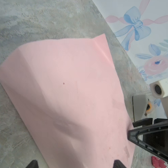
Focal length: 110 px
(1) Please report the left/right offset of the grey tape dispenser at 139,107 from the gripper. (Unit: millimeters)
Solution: For the grey tape dispenser at 139,107: 245 millimeters right.
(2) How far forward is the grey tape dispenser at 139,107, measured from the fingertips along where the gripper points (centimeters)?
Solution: Estimated 31.6 centimeters.
